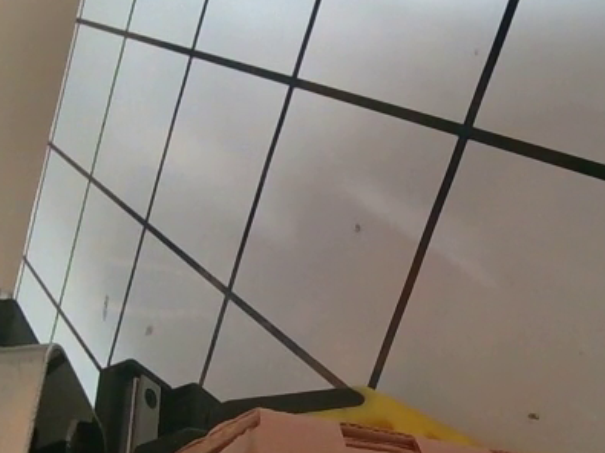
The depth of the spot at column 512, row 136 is 0.179 meters.
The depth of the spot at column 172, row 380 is 0.316 meters.
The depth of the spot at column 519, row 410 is 0.163 meters.
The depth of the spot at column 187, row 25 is 0.353 meters.
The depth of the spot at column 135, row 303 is 0.360 meters.
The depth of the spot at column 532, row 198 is 0.170 meters.
